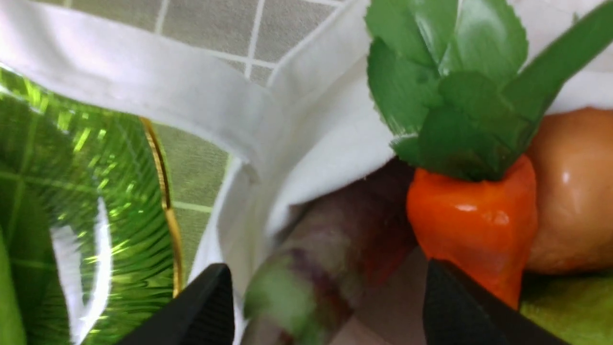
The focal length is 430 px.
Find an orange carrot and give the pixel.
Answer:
(474,216)

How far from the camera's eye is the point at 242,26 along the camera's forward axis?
24.1cm

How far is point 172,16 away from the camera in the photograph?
9.35 inches

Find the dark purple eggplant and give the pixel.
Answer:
[330, 244]

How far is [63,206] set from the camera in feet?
0.685

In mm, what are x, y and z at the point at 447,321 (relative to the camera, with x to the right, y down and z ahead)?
(31, 32, 96)

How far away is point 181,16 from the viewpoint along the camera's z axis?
0.238m

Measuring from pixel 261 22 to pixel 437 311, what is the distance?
0.192 m

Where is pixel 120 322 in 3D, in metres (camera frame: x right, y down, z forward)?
(-0.089, 0.070, 0.210)

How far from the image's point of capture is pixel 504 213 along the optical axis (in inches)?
3.96

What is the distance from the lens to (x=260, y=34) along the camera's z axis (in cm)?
24.1

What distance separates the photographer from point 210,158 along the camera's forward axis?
0.722 ft

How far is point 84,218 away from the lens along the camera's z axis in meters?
0.210
